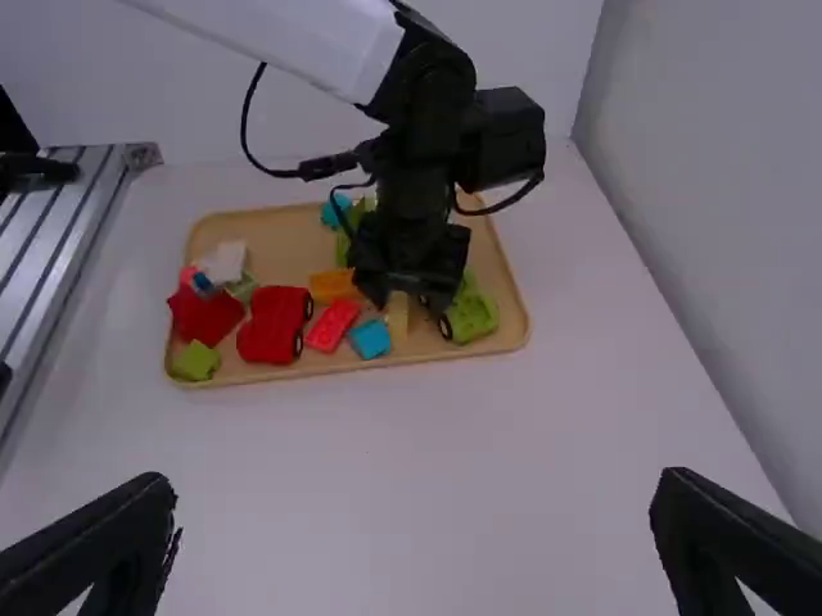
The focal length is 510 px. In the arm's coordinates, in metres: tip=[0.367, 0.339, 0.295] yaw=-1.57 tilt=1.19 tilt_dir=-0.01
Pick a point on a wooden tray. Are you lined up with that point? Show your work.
Wooden tray: pixel (424, 354)
Going straight down, the gripper lands: below the picture
Error right in the picture ≈ 0.015 m
Error up in the picture ≈ 0.276 m
Picture right, in the arm's axes = (cos(yaw), sin(yaw)) = (cos(-1.57), sin(-1.57)) = (0.001, -1.000)
Picture up, in the arm's axes = (-sin(yaw), cos(yaw)) = (1.000, 0.001)
Move = error right × picture right + error up × picture up = 0.015 × (0.001, -1.000) + 0.276 × (1.000, 0.001) = (0.276, -0.015) m
New position = tip + move = (0.367, 0.339) + (0.276, -0.015) = (0.643, 0.324) m
Distance to move = √(0.276² + (-0.015)²) = 0.276 m
Lined up (within 0.02 m)? 0.276 ≥ 0.02, so no
